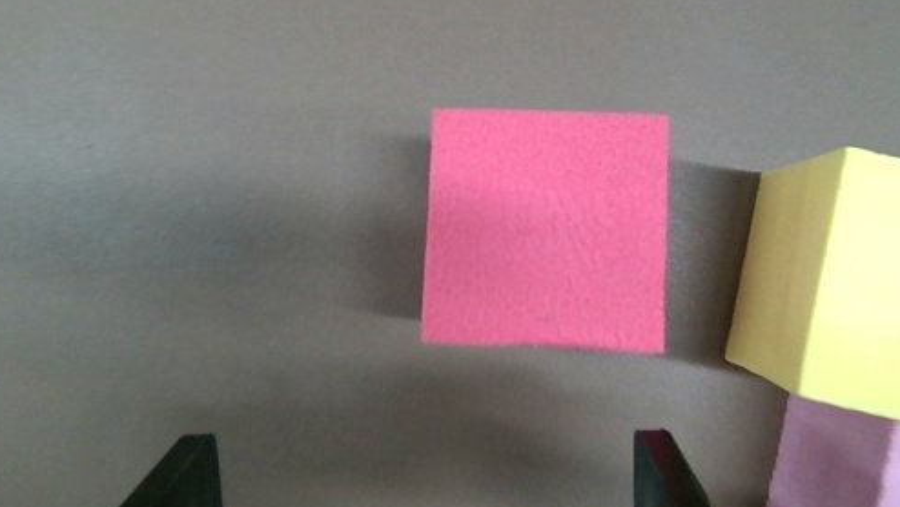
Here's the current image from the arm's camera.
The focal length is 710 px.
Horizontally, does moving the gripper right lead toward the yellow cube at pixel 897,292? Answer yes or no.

yes

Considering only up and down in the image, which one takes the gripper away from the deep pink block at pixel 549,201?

down

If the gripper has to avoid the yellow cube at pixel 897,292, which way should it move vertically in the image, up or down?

down

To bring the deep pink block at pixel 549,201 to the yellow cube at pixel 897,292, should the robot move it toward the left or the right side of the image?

right

